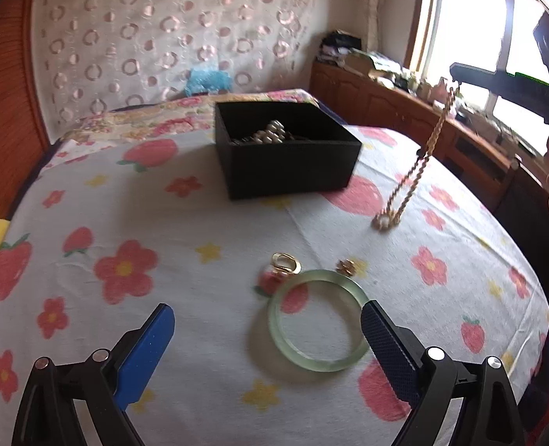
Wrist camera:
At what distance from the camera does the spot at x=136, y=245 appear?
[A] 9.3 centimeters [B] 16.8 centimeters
B
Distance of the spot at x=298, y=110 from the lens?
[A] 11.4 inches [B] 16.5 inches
A
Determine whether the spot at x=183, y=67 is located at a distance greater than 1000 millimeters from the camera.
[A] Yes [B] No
A
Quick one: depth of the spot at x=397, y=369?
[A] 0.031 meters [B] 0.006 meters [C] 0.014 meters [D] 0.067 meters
D
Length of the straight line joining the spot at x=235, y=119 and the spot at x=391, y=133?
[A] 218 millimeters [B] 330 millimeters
B
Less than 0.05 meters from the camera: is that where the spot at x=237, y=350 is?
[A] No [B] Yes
A
